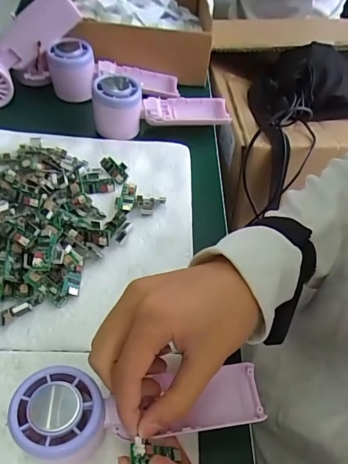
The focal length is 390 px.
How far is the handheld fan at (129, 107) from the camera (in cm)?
48.1
